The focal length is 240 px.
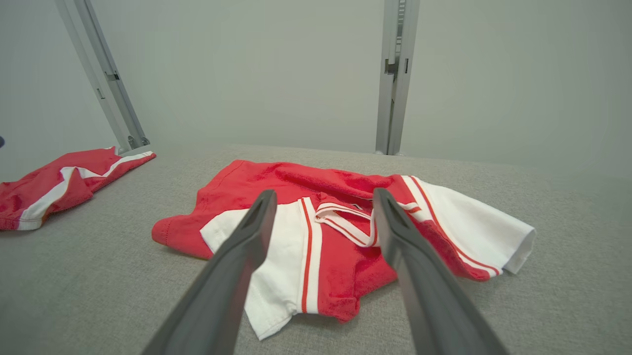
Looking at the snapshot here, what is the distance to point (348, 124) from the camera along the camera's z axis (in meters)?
0.745

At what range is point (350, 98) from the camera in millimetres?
703

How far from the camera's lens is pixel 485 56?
1.817ft

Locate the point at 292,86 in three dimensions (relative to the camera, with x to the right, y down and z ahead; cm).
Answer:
(-7.1, -27.4, 73.5)

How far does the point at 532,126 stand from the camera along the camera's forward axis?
59.2 centimetres

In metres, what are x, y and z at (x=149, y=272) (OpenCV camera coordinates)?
(-0.174, 0.101, 0.250)

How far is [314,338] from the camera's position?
18.7cm

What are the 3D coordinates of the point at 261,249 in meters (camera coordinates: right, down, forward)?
(-0.019, 0.026, 0.086)

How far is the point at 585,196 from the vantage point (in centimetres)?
31.3

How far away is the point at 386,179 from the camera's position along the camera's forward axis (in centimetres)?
29.4

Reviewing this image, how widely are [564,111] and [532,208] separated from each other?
454 mm

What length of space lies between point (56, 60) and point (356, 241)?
3.330 feet

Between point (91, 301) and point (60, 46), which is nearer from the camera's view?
point (91, 301)

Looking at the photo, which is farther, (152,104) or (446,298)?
(152,104)

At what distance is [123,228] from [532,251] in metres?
0.473

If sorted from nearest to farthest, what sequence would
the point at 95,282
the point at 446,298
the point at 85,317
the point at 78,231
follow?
the point at 446,298 < the point at 85,317 < the point at 95,282 < the point at 78,231

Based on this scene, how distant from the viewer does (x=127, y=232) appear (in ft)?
0.991

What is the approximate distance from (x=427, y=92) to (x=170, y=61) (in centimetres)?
82.6

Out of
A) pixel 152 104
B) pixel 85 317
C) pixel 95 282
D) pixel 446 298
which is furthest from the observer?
pixel 152 104

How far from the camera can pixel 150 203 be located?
35.1cm

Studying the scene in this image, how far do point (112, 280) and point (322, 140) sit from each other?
0.639 meters

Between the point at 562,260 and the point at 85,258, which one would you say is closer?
the point at 562,260

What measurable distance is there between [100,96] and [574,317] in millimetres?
1208
